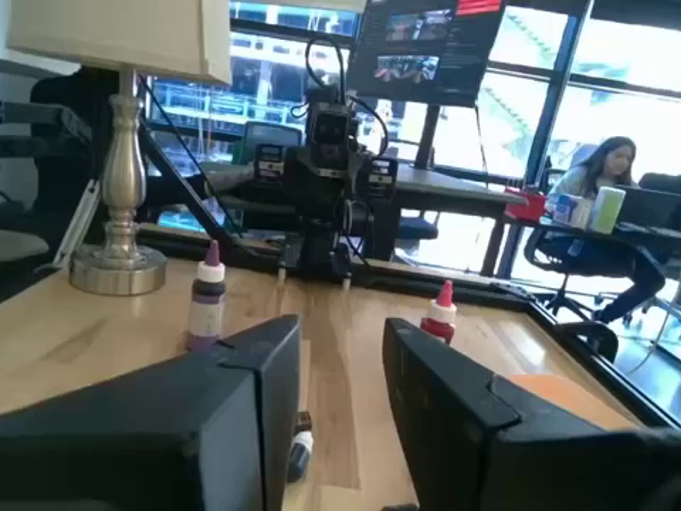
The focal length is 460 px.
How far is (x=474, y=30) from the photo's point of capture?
1156 millimetres

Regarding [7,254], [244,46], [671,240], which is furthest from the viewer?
[244,46]

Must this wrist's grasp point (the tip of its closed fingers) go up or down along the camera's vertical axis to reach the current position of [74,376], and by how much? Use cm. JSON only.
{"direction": "down", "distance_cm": 8.8}

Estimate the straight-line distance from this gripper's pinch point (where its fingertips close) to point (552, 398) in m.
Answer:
0.367

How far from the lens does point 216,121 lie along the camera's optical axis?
336.3 centimetres

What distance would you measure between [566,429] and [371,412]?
385mm

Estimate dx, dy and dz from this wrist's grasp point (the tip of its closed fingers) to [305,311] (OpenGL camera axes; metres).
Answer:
(-0.050, -0.057, -0.517)

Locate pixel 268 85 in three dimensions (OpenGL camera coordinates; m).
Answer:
(-0.526, 1.237, -3.327)

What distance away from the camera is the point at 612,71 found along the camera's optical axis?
3411mm

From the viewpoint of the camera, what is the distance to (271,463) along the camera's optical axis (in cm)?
7.0

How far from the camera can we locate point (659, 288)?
288.6 cm

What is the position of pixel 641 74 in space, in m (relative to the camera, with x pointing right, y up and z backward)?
(2.115, 1.276, -3.403)

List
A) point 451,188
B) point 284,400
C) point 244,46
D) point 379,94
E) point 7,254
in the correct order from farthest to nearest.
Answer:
1. point 244,46
2. point 379,94
3. point 451,188
4. point 7,254
5. point 284,400

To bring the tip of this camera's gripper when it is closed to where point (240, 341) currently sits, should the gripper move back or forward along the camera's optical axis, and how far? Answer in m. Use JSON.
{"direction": "back", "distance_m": 0.024}

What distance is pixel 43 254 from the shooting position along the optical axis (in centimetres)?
63.7

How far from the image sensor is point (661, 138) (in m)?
3.481

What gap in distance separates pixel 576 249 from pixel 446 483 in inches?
122.38

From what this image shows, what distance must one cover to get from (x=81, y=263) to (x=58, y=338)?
0.153m

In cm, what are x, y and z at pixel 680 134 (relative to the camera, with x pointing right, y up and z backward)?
(241.4, 86.7, -346.8)

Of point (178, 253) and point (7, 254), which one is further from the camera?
point (178, 253)

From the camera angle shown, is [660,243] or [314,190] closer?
[314,190]

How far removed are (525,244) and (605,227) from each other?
80.9 centimetres

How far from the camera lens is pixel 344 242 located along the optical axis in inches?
31.40

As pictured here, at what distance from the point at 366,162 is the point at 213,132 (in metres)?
3.054

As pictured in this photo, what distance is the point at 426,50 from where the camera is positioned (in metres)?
1.229

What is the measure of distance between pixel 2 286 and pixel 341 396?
429 millimetres

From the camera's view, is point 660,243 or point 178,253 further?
point 660,243
